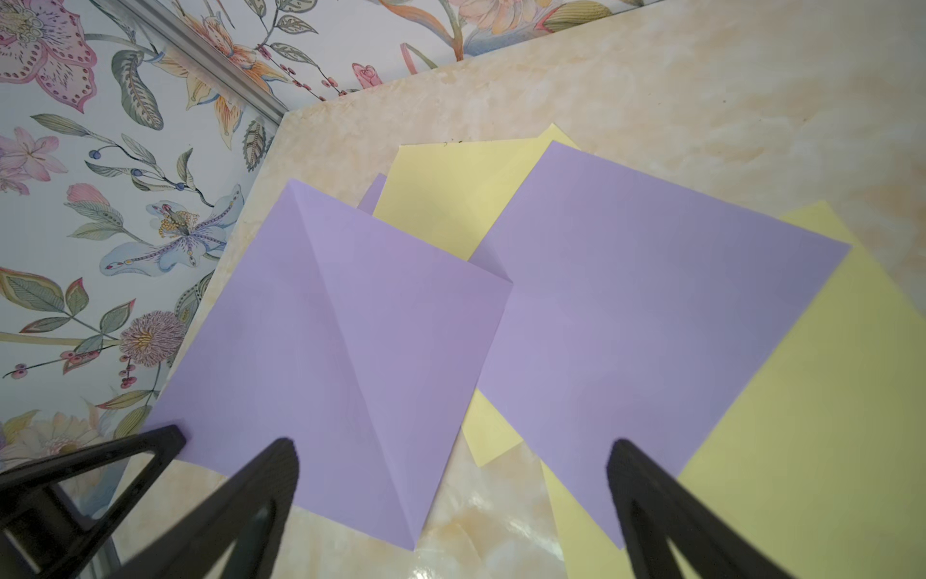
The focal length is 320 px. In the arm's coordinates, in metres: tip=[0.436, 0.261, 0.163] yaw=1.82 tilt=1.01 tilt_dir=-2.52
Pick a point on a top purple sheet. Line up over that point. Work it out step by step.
Top purple sheet: at (667, 284)
Going straight down, the gripper lands at: (568, 455)
Error right in the image: about 0.077 m
Error up in the image: about 0.095 m
Image right, in the arm's axes = (cos(yaw), sin(yaw)) = (cos(1.82), sin(1.82)) = (-0.247, 0.969)
Image up, in the arm's axes = (-sin(yaw), cos(yaw)) = (-0.969, -0.247)
Move = error right * image right + error up * image up = 0.077 * (-0.247, 0.969) + 0.095 * (-0.969, -0.247) = (-0.111, 0.051) m
Target = tip + move = (0.436, 0.261) + (-0.111, 0.051) = (0.325, 0.312) m
Distance to move = sqrt((-0.111)^2 + 0.051^2) = 0.122 m
Lined up before moving (within 0.02 m)? 0.122 >= 0.02, so no
